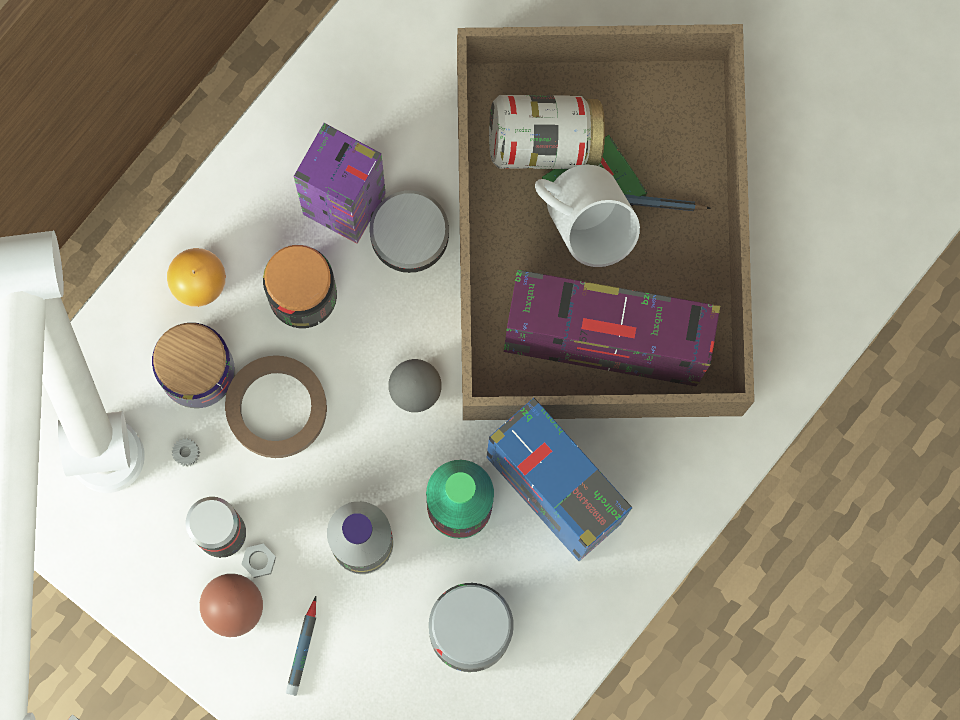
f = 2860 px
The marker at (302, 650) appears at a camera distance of 3.01m.
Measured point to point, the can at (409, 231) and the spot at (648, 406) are 0.32m apart.
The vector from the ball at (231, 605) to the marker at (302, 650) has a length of 0.10m.
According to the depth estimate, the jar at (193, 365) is 2.97m from the camera.
